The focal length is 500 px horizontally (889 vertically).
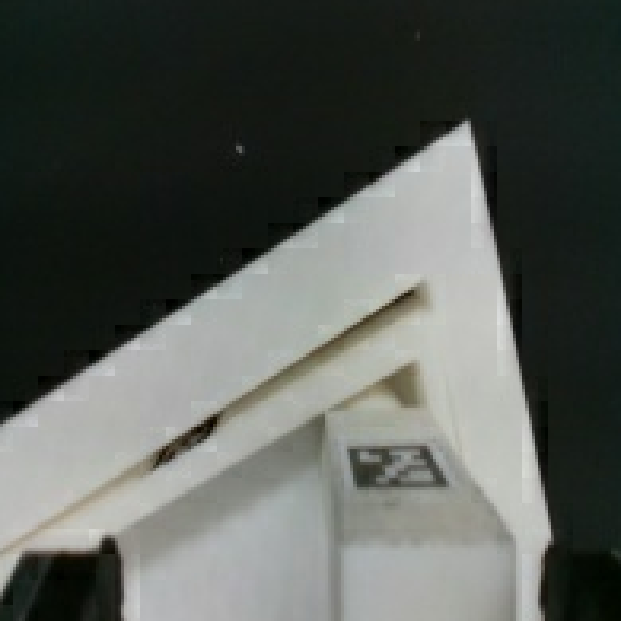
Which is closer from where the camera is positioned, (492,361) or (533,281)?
(492,361)

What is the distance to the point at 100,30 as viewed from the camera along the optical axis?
0.169m

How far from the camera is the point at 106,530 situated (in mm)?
150

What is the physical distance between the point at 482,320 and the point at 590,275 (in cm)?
5.5

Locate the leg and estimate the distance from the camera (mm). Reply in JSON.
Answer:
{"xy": [425, 597], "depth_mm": 90}

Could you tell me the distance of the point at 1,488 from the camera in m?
0.150

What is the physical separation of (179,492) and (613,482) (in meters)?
0.147

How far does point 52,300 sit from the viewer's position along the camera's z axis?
17.4 cm

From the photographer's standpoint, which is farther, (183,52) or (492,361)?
(183,52)

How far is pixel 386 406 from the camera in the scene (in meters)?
0.156

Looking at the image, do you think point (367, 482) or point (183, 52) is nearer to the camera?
point (367, 482)

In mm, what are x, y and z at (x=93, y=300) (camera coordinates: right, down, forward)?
(-76, -2, 174)

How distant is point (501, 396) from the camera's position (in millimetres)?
147

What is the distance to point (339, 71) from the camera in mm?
170

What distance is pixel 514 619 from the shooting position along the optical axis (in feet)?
0.296

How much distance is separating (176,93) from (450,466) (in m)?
0.113

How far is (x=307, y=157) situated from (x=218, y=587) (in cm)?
9.0

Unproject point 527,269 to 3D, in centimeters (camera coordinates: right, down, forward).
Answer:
(7.4, -0.8, 17.4)
